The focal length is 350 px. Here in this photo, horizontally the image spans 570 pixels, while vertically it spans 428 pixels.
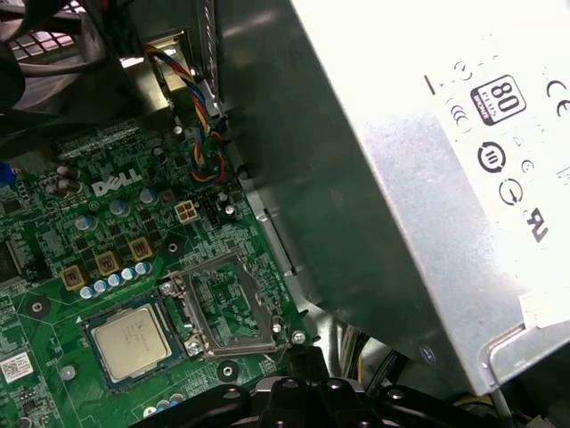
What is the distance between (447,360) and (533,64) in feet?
0.221

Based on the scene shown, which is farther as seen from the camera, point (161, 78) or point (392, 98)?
point (161, 78)

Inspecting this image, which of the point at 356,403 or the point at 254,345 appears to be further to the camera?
the point at 254,345

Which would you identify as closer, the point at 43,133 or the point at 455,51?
the point at 455,51

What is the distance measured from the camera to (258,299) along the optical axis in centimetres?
20.2

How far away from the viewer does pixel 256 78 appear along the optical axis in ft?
0.385

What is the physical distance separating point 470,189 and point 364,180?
2.1 centimetres

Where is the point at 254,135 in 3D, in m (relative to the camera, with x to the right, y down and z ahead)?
(-0.014, -0.037, 0.160)

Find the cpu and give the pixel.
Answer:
(130, 341)

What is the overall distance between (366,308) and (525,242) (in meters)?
0.052

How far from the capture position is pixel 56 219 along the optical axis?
0.623 feet

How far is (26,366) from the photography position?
18.0 cm

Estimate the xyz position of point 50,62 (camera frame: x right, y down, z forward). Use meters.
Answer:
(-0.099, -0.065, 0.146)

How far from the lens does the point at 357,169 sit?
7.5 centimetres

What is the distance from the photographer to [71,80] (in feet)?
0.444

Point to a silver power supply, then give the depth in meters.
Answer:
[428,177], 0.071 meters

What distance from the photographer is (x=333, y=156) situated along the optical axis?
0.085 meters

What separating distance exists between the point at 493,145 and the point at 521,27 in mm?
29

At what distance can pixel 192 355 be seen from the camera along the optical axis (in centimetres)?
19.2

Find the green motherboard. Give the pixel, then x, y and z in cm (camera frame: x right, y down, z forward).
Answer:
(61,232), at (-12.2, 0.8, 19.0)
